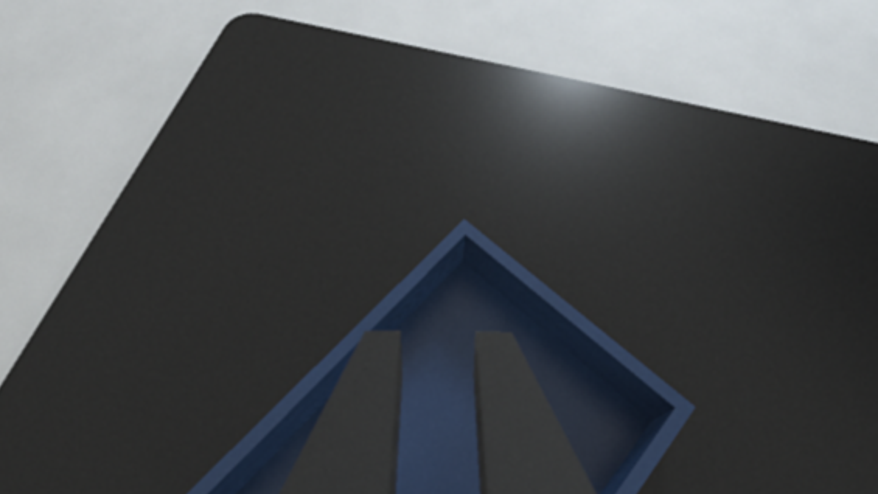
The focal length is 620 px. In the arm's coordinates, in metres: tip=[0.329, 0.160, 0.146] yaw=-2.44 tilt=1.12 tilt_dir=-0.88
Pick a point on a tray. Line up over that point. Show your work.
Tray: at (440, 406)
Where the gripper would land if lowered vertically: (433, 459)
Error right in the picture ≈ 0.003 m
Error up in the picture ≈ 0.019 m
Picture right, in the arm's axes = (cos(yaw), sin(yaw)) = (cos(-2.44), sin(-2.44)) = (-0.764, -0.645)
Picture up, in the arm's axes = (-sin(yaw), cos(yaw)) = (0.645, -0.764)
Move = error right × picture right + error up × picture up = 0.003 × (-0.764, -0.645) + 0.019 × (0.645, -0.764) = (0.010, -0.016) m
Goal = tip + move = (0.329, 0.160) + (0.010, -0.016) = (0.339, 0.144) m
Distance to move = √(0.010² + (-0.016)²) = 0.019 m
Lined up to begin with (within 0.02 m)? 0.019 < 0.02, so yes
